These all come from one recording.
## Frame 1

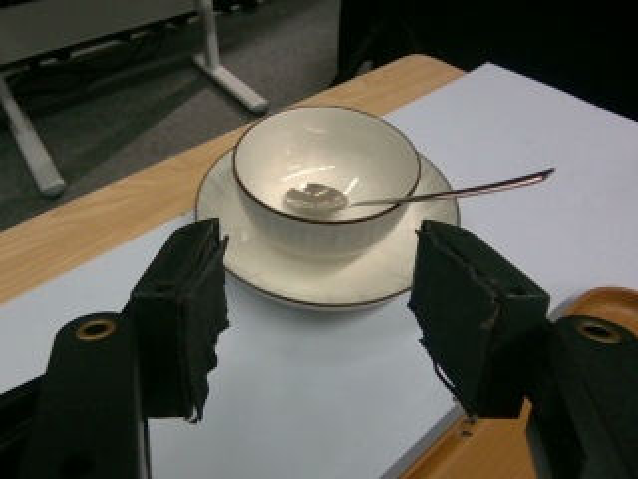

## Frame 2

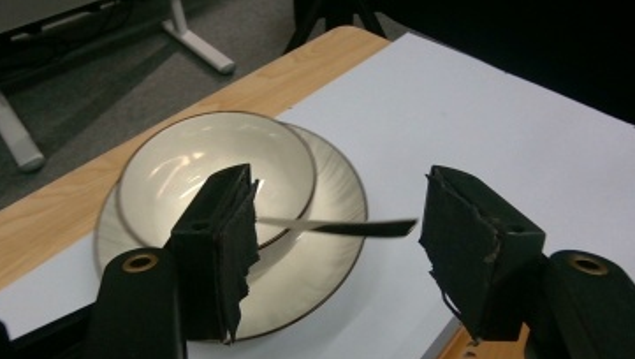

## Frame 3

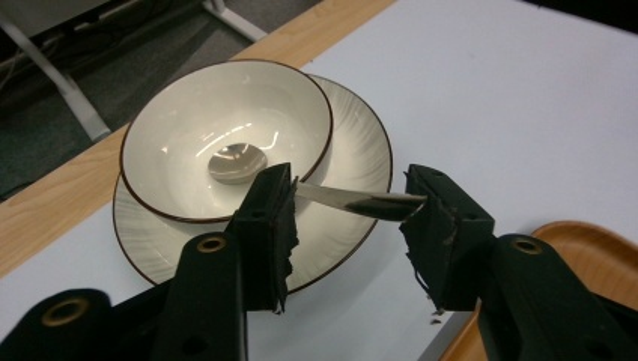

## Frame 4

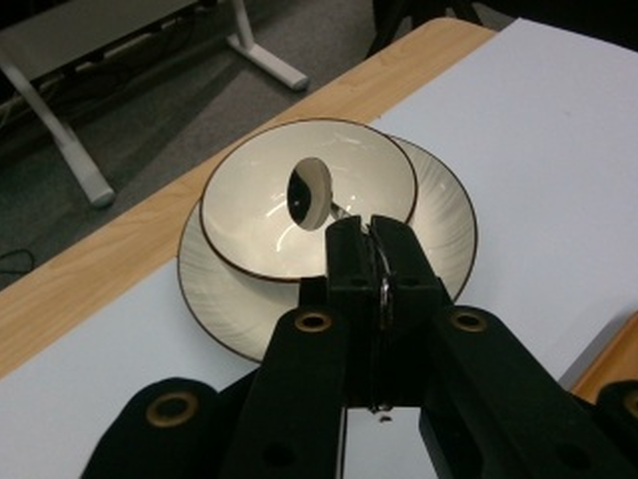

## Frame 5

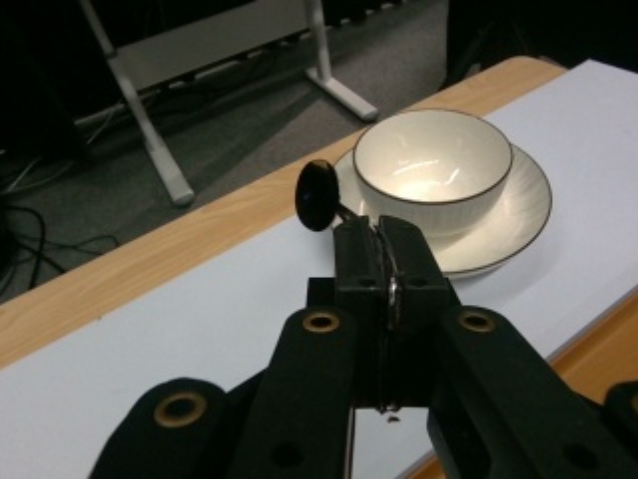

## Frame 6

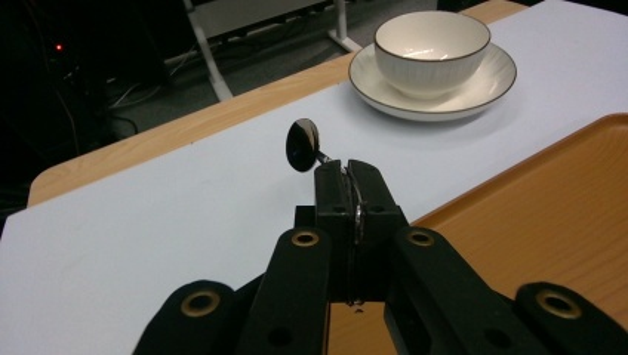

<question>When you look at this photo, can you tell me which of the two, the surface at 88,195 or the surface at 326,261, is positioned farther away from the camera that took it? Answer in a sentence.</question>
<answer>The surface at 88,195 is farther.</answer>
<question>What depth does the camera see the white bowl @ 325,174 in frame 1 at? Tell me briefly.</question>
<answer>Close to 316 millimeters.</answer>
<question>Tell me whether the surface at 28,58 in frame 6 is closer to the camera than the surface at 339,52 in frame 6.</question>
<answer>Yes.</answer>
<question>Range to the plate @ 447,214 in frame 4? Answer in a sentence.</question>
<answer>Its depth is about 263 millimeters.</answer>
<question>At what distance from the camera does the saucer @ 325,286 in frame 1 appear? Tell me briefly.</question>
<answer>Roughly 278 millimeters from the viewpoint.</answer>
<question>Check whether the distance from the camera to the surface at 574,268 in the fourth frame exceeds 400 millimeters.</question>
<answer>No.</answer>
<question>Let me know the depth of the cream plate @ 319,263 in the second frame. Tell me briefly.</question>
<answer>Around 248 millimeters.</answer>
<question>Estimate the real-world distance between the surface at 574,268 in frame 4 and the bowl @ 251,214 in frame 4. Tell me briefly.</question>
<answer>Just about 196 millimeters.</answer>
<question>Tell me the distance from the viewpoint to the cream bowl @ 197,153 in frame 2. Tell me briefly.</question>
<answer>258 millimeters, roughly.</answer>
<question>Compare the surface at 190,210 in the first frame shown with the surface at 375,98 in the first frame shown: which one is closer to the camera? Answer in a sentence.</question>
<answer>The surface at 190,210 in the first frame shown is closest.</answer>
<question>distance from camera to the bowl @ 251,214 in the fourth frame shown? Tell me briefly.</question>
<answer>Roughly 261 millimeters from the viewpoint.</answer>
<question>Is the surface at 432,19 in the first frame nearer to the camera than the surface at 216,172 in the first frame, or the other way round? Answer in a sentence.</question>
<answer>The surface at 216,172 in the first frame is closer to the camera.</answer>
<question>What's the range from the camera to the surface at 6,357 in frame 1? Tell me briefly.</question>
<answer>About 243 millimeters.</answer>
